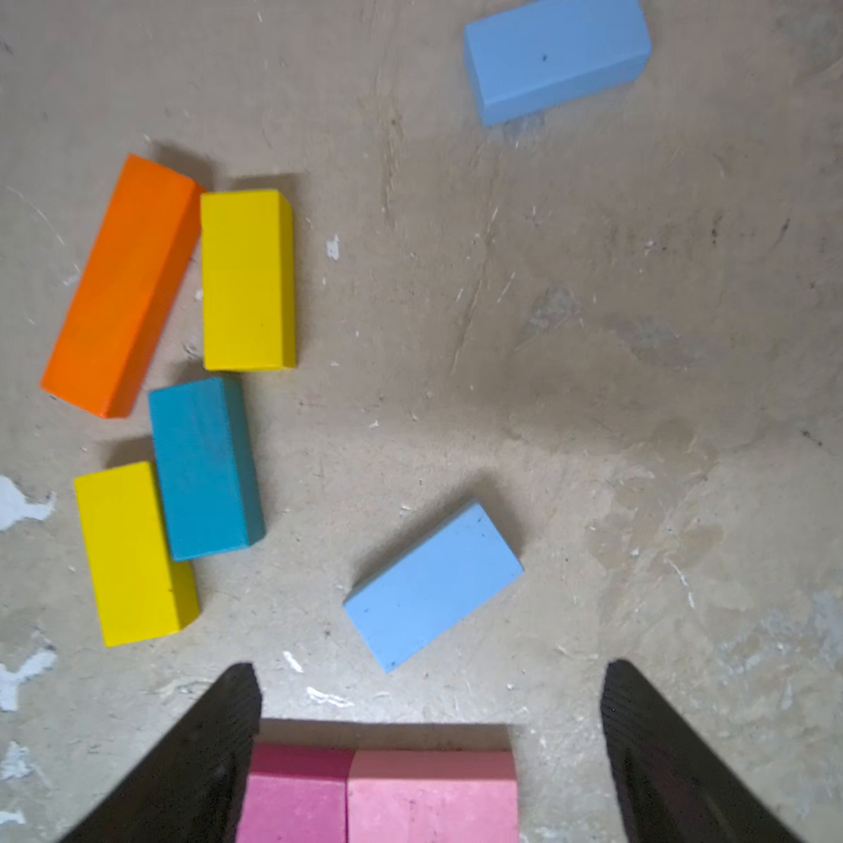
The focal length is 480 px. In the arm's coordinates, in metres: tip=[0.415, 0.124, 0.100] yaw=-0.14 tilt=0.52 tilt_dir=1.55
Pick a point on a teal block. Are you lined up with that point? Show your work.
Teal block: pixel (205, 466)
Where the gripper would land: (441, 586)
Offset right in the image: about -0.086 m
Offset up in the image: about 0.038 m
Image right, in the arm's axes = (cos(yaw), sin(yaw)) = (cos(-0.14), sin(-0.14)) = (0.990, -0.140)
Image up, in the arm's axes = (-sin(yaw), cos(yaw)) = (0.140, 0.990)
Move = offset right * image right + offset up * image up = -0.086 * (0.990, -0.140) + 0.038 * (0.140, 0.990) = (-0.080, 0.050) m
Target = tip + move = (0.415, 0.124) + (-0.080, 0.050) = (0.335, 0.174) m
Length of the move = sqrt((-0.080)^2 + 0.050^2) = 0.094 m
Lined up (within 0.02 m)? 0.094 >= 0.02, so no
